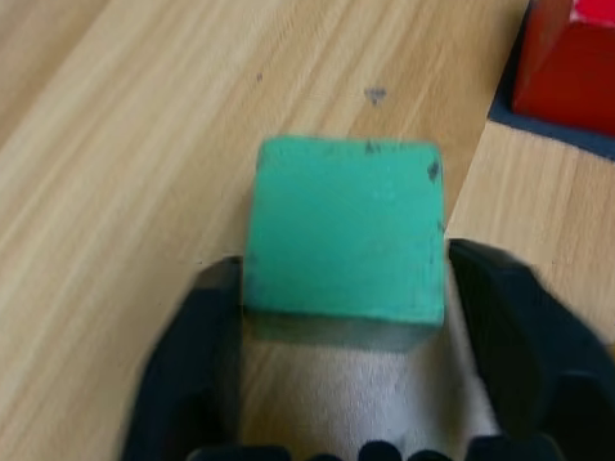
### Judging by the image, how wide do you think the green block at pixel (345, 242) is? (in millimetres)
Approx. 43 millimetres.

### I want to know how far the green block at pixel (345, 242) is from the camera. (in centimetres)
Approx. 11.4 centimetres.

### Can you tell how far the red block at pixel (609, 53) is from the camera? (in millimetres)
Approx. 136 millimetres.

